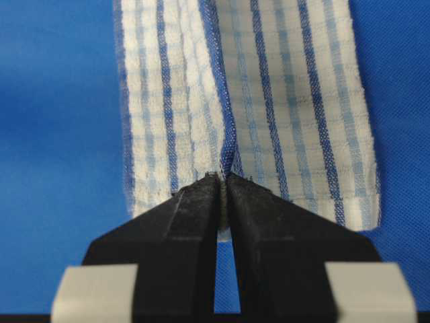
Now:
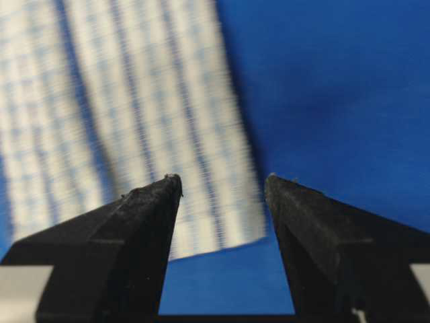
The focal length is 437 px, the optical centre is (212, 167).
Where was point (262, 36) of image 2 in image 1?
[394, 34]
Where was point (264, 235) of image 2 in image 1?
[378, 225]
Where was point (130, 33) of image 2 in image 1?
[265, 20]
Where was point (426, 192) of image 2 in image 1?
out of view
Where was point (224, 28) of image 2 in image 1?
[354, 25]
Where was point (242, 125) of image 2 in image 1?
[368, 116]
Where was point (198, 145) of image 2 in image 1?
[323, 131]
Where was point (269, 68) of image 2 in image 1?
[398, 66]
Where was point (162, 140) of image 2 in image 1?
[289, 124]
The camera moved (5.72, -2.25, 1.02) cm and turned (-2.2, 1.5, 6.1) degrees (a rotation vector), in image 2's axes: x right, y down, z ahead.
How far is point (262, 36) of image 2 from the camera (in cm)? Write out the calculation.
Match in image 1: (394, 34)
Lens distortion: small
Corrected for the turn = (394, 34) rotated by (2.2, -1.5, -6.1) degrees = (367, -1)
Parallax in x = 367 - 262 = 105 px
Pixels from centre = 367 - 212 = 155 px
Depth = (focal length * move right - pixels from centre * move ahead) / parallax = (437 * 5.72 - 155 * 1.02) / 105 = (2499.64 - 158.1) / 105 = 2341.54 / 105 = 22.3 cm
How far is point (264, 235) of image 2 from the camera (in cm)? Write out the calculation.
Match in image 1: (378, 225)
Lens distortion: small
Corrected for the turn = (378, 225) rotated by (2.2, -1.5, -6.1) degrees = (369, 190)
Parallax in x = 369 - 264 = 105 px
Pixels from centre = 369 - 212 = 157 px
Depth = (focal length * move right - pixels from centre * move ahead) / parallax = (437 * 5.72 - 157 * 1.02) / 105 = (2499.64 - 160.14) / 105 = 2339.5 / 105 = 22.3 cm
